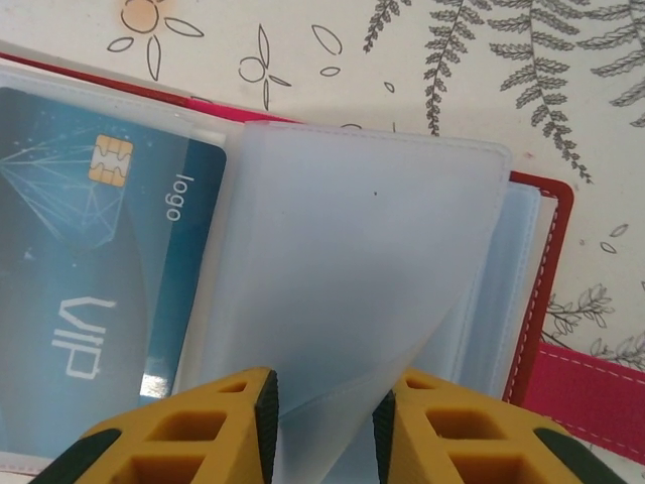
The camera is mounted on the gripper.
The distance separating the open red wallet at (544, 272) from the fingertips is 66 mm.
